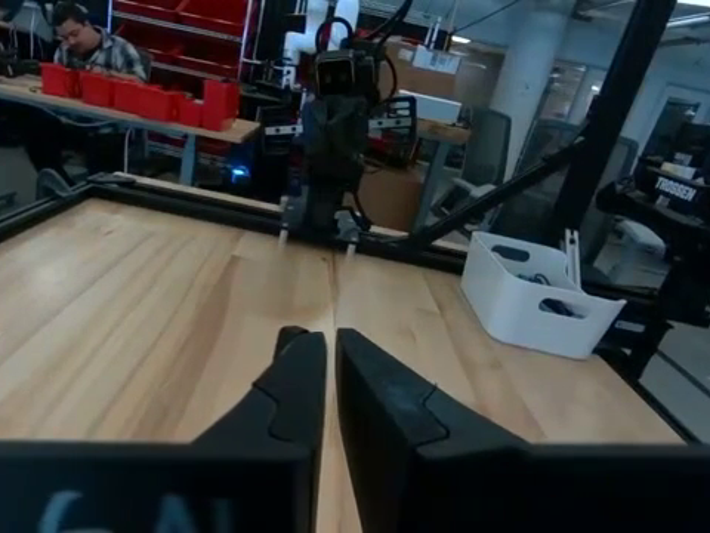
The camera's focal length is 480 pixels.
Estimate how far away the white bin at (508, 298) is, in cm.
58.2
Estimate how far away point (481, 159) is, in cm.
288.1
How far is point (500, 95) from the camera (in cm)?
447.6
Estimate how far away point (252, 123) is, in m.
2.59
